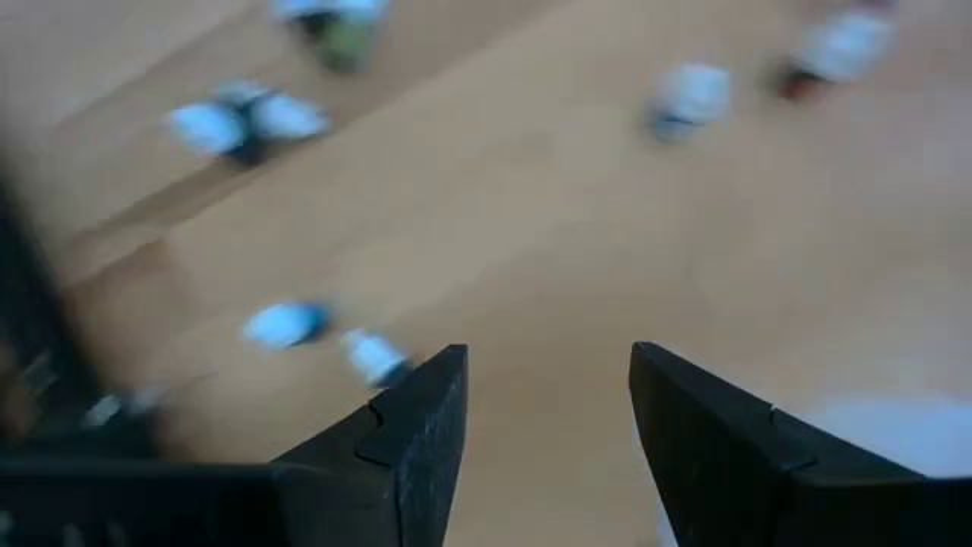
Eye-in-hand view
estimated width of the white cap located at (375, 357): 1.9 centimetres
the white cap located at (375, 357) distance to camera: 22.5 centimetres
